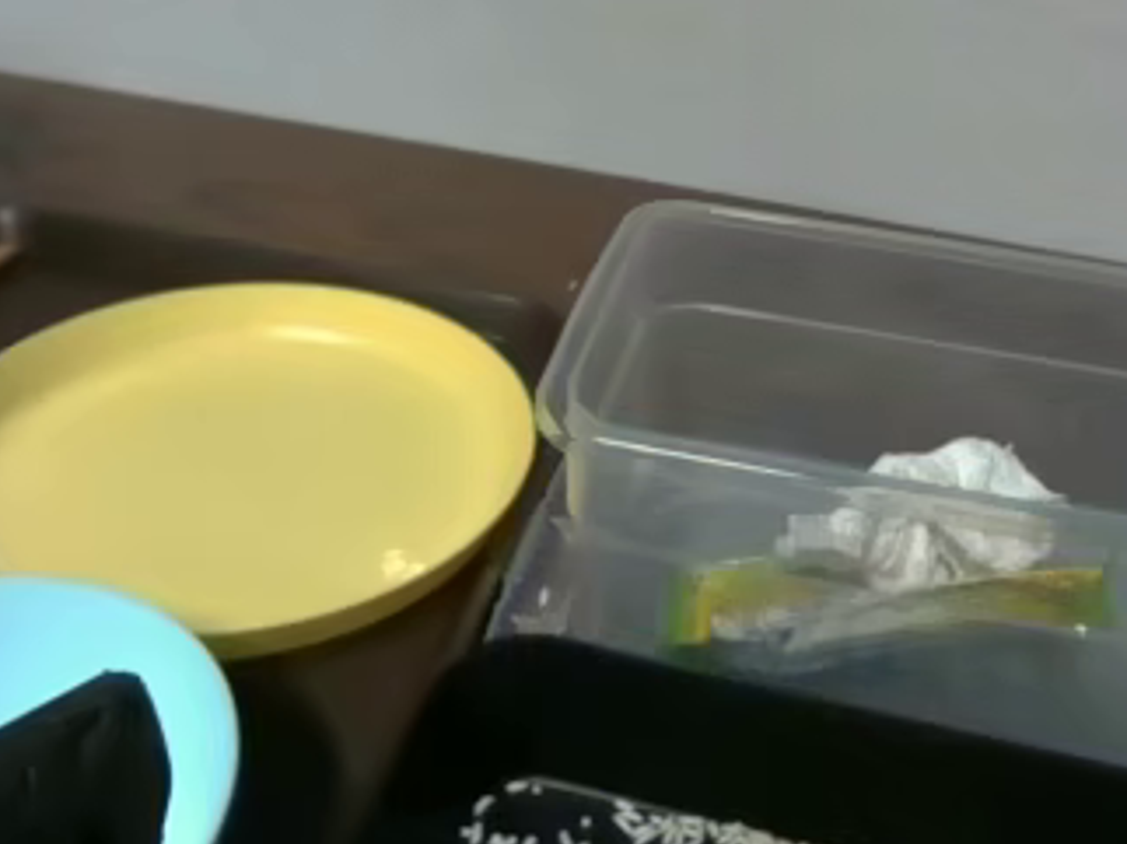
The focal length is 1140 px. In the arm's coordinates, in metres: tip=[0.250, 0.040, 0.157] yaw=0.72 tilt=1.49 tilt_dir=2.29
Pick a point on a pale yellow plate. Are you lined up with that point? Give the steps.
Pale yellow plate: at (239, 450)
Going straight down, the gripper lands: below the image
Error right in the image ≈ -0.144 m
Error up in the image ≈ 0.247 m
Image right, in the arm's axes = (cos(yaw), sin(yaw)) = (cos(0.72), sin(0.72)) = (0.752, 0.659)
Image up, in the arm's axes = (-sin(yaw), cos(yaw)) = (-0.659, 0.752)
Move = error right * image right + error up * image up = -0.144 * (0.752, 0.659) + 0.247 * (-0.659, 0.752) = (-0.271, 0.091) m
Goal = tip + move = (0.250, 0.040) + (-0.271, 0.091) = (-0.021, 0.131) m
Distance to move = sqrt((-0.271)^2 + 0.091^2) = 0.286 m
Lined up (within 0.02 m)? 0.286 >= 0.02, so no
